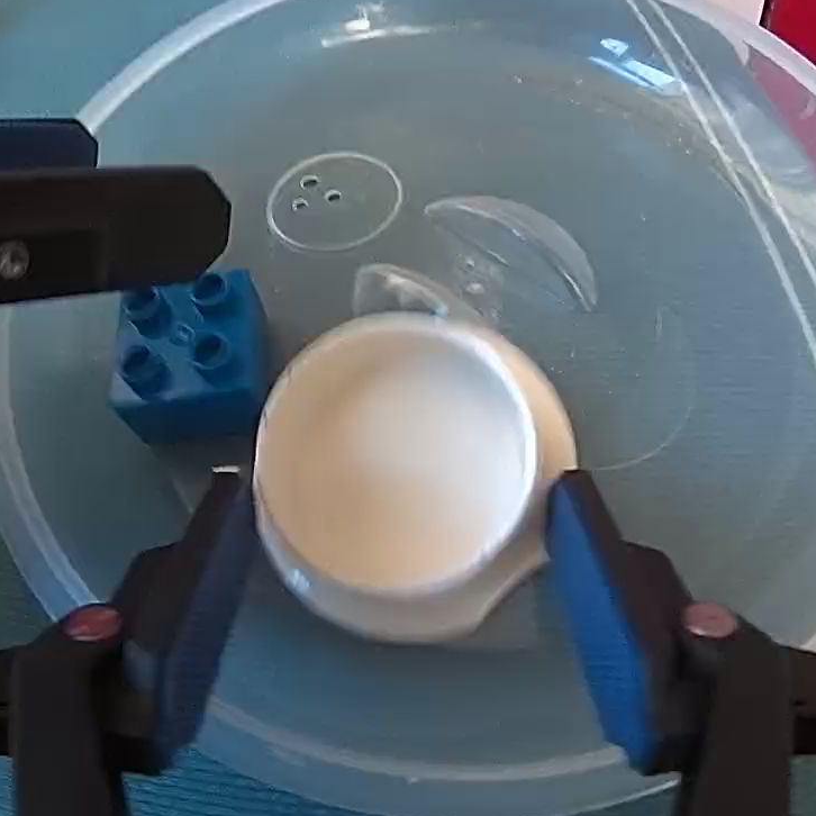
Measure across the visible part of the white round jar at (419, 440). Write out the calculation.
Physical size ≈ 5.8 cm
Edges: (352, 633), (462, 318)
Apparent size = √((462 - 352)² + (633 - 318)²) = 334 px
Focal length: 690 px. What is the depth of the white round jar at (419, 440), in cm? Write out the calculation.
Distance = focal length · physical size / apparent size = 690 · 5.8 / 334 = 12.0 cm
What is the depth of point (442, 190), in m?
0.188
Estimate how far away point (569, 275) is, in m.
0.169
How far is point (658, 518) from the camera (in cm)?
13.0
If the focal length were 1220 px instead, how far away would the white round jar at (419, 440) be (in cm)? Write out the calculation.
Distance = focal length · physical size / apparent size = 1220 · 5.8 / 334 = 21.2 cm
